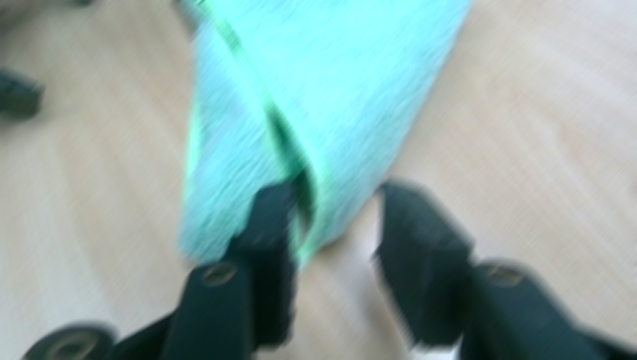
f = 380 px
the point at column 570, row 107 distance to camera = 157 mm.
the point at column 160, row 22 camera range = 221 mm.
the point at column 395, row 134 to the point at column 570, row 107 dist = 83 mm.
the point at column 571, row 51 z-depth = 173 mm.
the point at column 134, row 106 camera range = 187 mm.
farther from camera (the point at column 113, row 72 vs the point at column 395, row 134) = The point at column 113, row 72.
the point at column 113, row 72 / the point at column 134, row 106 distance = 32 mm.
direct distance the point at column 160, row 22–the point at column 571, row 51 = 214 mm.
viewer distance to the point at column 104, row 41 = 218 mm.
